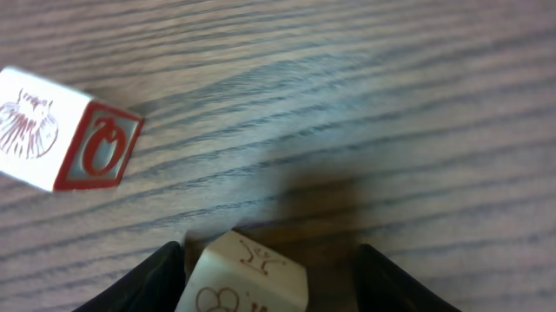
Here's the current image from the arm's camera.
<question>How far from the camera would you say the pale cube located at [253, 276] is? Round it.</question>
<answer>approximately 0.07 m</answer>
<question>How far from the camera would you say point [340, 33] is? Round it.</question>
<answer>approximately 0.10 m</answer>
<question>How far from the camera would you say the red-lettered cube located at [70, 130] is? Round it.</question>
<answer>approximately 0.08 m</answer>
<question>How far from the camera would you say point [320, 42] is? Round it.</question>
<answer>approximately 0.11 m</answer>
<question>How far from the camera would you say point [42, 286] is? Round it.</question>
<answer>approximately 0.11 m</answer>
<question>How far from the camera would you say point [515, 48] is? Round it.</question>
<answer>approximately 0.10 m</answer>
